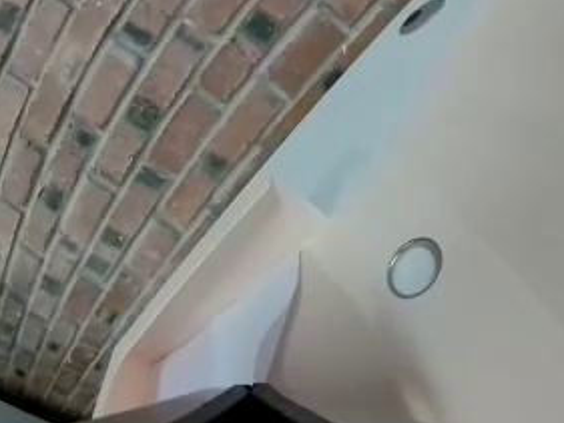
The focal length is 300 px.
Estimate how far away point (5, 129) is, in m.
0.352
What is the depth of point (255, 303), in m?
0.214
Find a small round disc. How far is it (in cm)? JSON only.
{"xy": [414, 265], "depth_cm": 12.7}
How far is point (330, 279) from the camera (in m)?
0.170
